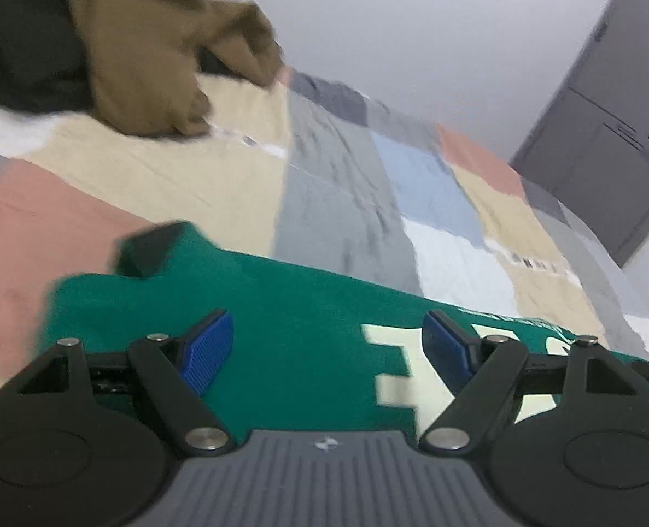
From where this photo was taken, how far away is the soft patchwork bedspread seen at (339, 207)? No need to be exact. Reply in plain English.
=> The soft patchwork bedspread seen at (339, 207) sits about 44 cm away.
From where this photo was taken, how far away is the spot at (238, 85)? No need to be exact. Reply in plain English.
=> The spot at (238, 85) sits about 60 cm away.
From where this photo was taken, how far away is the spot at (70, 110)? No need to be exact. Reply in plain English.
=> The spot at (70, 110) sits about 35 cm away.
